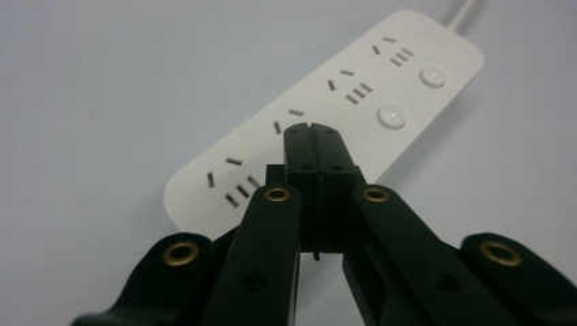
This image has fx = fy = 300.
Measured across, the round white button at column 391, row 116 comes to 0.015 m.
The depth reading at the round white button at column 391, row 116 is 0.158 m.
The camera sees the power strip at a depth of 0.167 m.
